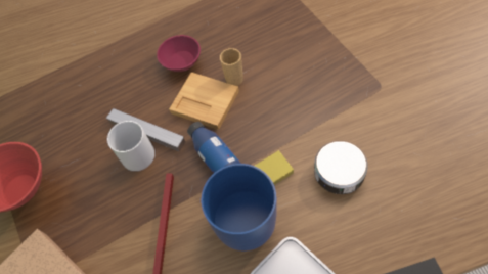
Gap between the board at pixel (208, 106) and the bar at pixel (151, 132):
4.2 cm
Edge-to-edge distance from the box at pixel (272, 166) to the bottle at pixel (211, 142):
1.2 cm
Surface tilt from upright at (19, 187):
90°
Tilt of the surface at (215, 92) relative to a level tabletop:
0°
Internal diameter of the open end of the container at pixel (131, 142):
5.8 cm
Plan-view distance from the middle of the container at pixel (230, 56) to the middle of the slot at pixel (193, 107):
10.3 cm
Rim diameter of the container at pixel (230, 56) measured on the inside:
3.5 cm
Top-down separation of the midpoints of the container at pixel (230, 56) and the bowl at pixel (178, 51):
12.0 cm
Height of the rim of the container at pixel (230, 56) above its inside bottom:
6.5 cm
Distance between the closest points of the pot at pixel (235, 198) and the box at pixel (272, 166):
0.9 cm
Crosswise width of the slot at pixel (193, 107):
2.9 cm
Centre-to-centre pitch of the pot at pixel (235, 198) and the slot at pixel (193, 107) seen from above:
23.4 cm
